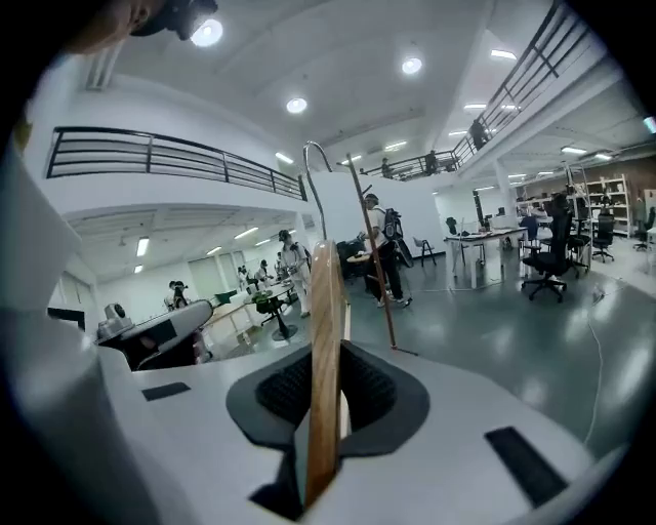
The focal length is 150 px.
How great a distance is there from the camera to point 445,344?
4.376 ft

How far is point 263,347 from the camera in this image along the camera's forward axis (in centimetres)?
220.8

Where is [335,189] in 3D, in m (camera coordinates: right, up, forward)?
(0.140, 2.757, 5.362)

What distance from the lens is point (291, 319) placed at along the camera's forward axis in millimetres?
3064

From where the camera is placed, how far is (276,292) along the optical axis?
88.56 inches

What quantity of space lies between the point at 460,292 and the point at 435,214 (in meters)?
3.668

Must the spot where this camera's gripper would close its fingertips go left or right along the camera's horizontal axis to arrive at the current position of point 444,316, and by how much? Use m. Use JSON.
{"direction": "right", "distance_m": 1.518}

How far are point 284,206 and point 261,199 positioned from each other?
0.879 m

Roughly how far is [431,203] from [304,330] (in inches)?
217.99

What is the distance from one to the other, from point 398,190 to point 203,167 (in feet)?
18.338

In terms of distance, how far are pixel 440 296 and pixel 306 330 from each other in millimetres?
2313

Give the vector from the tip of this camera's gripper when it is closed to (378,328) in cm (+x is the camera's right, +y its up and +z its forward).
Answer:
(66.5, -85.2, 193.8)

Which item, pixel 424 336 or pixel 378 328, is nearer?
pixel 424 336

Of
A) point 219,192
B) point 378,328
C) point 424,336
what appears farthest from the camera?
point 219,192

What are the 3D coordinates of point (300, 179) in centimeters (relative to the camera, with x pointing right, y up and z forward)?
(-125.2, 340.8, 575.4)

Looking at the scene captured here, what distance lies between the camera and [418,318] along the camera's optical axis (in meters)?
1.948

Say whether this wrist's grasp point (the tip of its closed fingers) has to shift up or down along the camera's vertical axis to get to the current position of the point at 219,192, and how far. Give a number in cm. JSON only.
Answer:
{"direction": "up", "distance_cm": 146.8}

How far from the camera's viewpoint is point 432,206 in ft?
15.381

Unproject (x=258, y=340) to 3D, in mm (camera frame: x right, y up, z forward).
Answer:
(-1295, -1359, 2444)

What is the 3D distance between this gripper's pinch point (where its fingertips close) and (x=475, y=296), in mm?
2865

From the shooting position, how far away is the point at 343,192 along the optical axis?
5308 millimetres

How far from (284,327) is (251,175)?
379.7 cm

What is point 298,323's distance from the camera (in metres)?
2.784

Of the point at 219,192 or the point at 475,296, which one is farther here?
the point at 219,192

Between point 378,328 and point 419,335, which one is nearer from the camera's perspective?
point 419,335

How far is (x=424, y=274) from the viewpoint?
3.501 metres

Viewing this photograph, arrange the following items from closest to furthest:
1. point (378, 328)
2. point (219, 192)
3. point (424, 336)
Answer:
1. point (424, 336)
2. point (378, 328)
3. point (219, 192)
